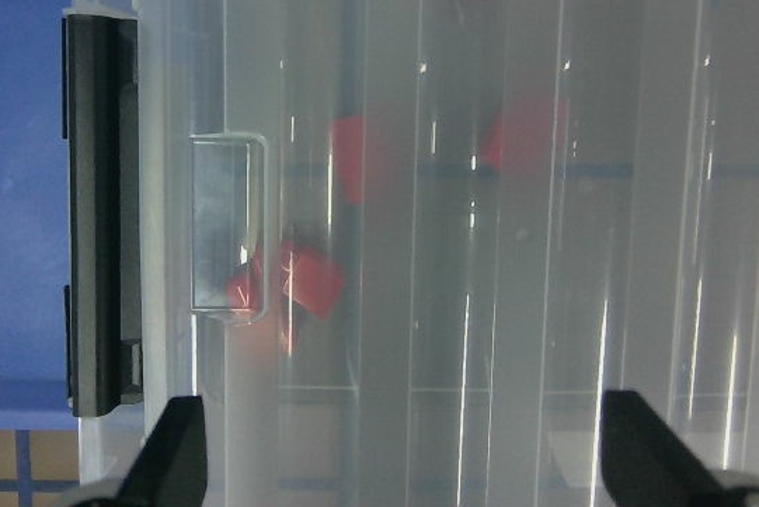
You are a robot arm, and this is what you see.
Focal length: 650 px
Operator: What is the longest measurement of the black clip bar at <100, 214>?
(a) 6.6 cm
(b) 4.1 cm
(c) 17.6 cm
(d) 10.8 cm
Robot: c
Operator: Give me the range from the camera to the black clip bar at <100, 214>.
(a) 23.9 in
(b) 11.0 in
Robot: b
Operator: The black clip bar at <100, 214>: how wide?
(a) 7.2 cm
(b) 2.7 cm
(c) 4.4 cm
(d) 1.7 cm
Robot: b
